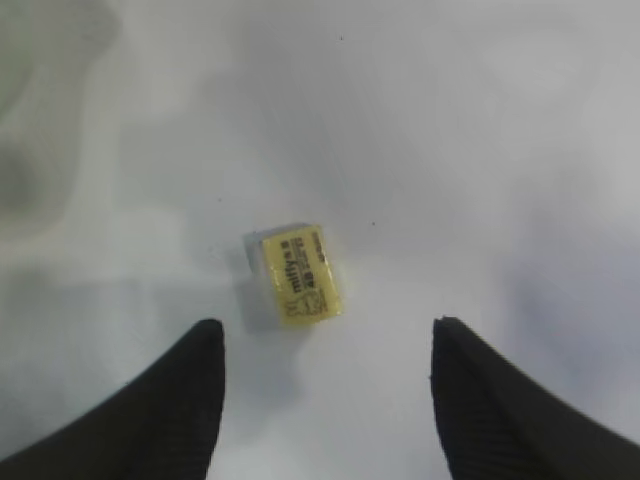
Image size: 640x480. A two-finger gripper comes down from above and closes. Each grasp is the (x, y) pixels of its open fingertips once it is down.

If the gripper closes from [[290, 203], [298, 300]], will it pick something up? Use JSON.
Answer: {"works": false, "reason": "finger_hits_object"}

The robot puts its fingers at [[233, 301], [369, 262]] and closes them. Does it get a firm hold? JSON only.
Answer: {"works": true}

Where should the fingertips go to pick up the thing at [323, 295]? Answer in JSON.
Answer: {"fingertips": [[240, 293], [359, 260]]}

